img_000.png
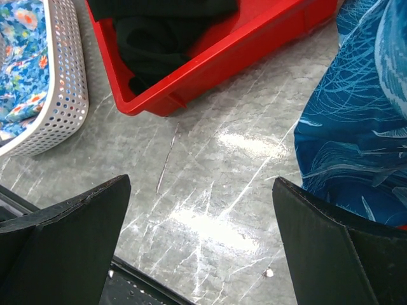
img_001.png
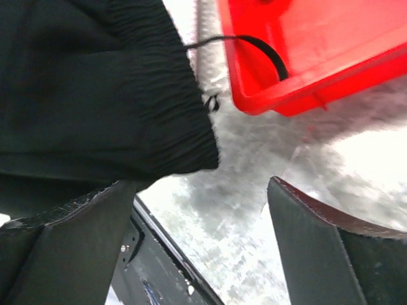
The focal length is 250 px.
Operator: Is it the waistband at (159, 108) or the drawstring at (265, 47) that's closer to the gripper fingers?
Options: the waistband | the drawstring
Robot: the waistband
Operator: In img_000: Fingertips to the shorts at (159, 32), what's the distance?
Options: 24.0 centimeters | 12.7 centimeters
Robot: 24.0 centimeters
